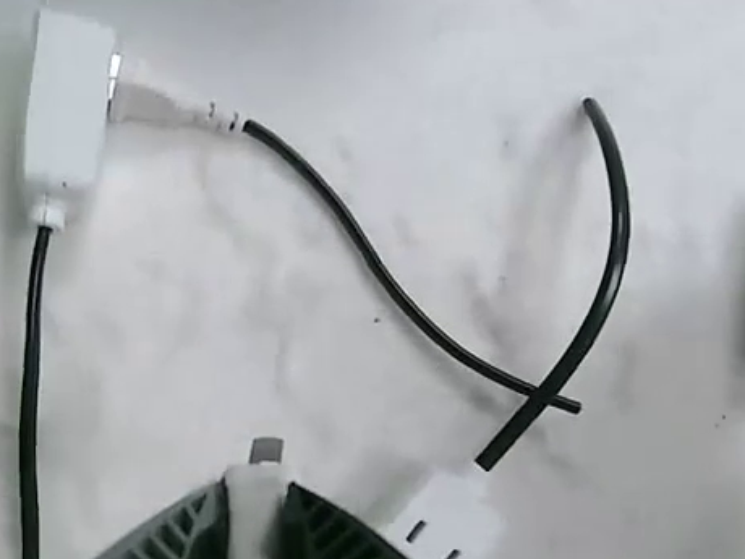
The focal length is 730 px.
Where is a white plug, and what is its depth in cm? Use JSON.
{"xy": [67, 104], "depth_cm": 17.2}
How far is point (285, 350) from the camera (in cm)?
21.0
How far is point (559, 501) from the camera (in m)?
0.211
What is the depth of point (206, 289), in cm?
21.1
